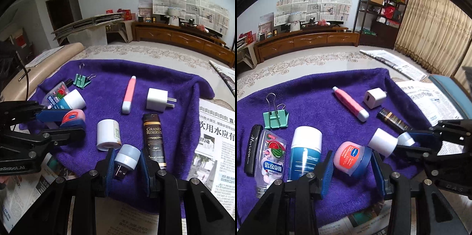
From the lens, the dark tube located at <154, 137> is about 5.0 in away.
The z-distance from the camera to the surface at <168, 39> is 52.1 in.
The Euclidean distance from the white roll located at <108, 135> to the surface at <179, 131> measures 3.7 in.
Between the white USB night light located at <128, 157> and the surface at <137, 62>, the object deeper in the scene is the surface at <137, 62>.
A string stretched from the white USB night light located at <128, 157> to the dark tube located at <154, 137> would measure 1.7 in.
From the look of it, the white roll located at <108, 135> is 4.7 in from the camera.
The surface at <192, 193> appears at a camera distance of 1.9 in.
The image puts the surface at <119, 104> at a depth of 7.1 in.
